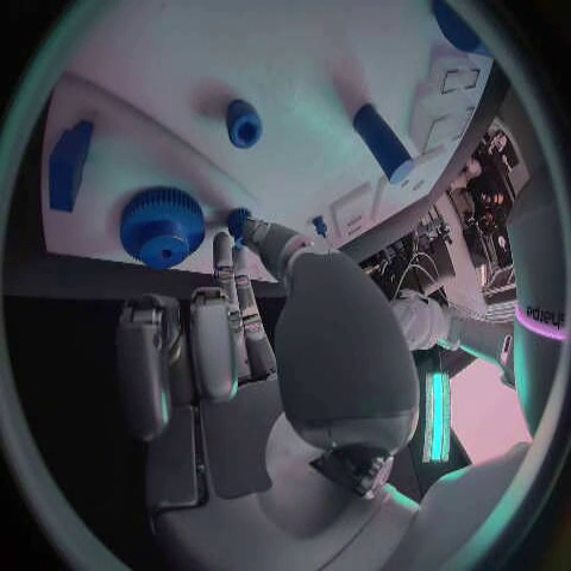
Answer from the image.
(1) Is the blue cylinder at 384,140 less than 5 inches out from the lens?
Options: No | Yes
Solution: Yes
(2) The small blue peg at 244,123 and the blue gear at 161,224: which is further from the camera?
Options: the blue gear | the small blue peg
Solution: the blue gear
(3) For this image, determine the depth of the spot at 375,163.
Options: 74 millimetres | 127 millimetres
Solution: 127 millimetres
